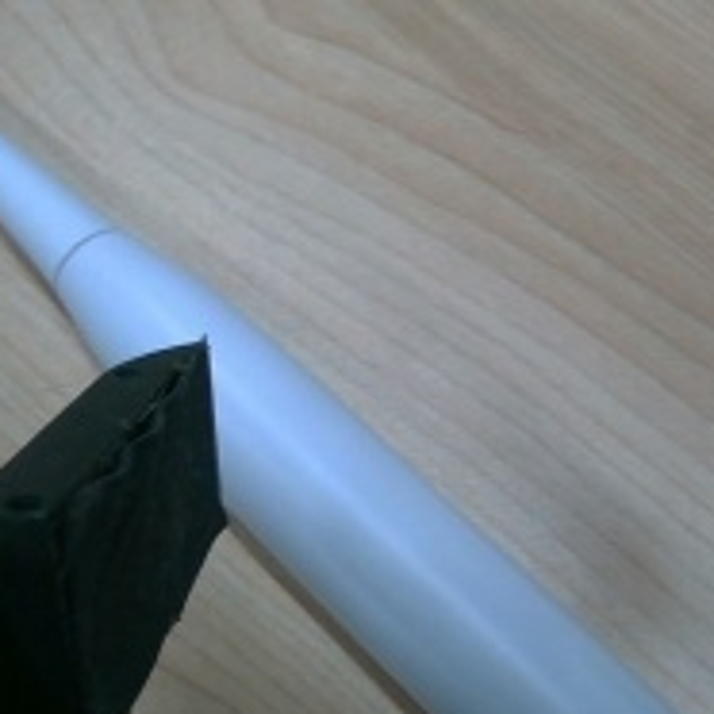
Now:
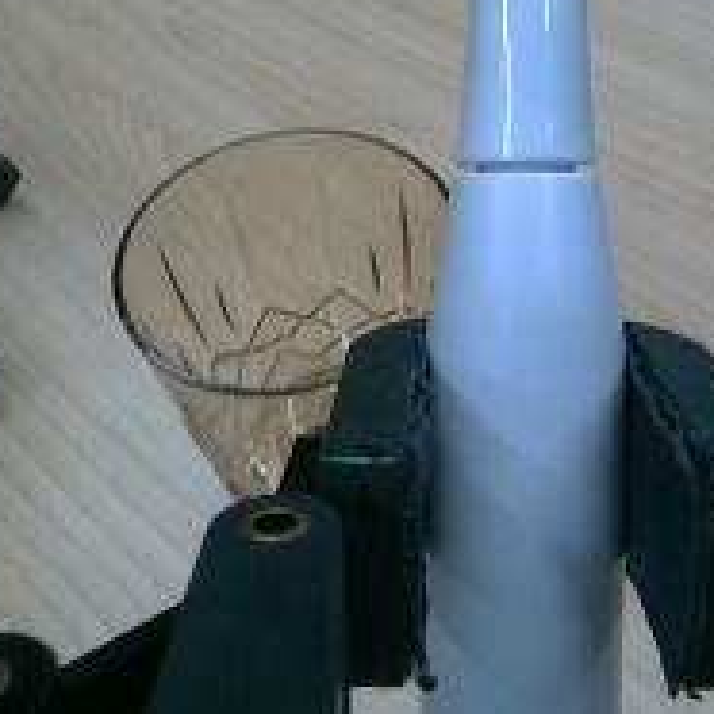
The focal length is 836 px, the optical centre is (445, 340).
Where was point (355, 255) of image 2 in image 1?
out of view
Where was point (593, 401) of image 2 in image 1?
moved
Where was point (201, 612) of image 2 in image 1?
on the gripper
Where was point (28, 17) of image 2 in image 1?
out of view
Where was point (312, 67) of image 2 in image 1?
out of view
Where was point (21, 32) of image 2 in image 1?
out of view
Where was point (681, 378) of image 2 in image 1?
on the gripper
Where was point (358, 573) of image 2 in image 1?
on the gripper
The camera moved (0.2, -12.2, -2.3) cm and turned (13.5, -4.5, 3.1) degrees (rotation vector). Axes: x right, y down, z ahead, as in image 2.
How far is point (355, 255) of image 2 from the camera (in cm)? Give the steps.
In image 1: out of view, so can't triangulate
Estimated depth ≈ 23.6 cm
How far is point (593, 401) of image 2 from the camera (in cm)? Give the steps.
In image 1: it moved, so can't triangulate
Estimated depth ≈ 9.1 cm
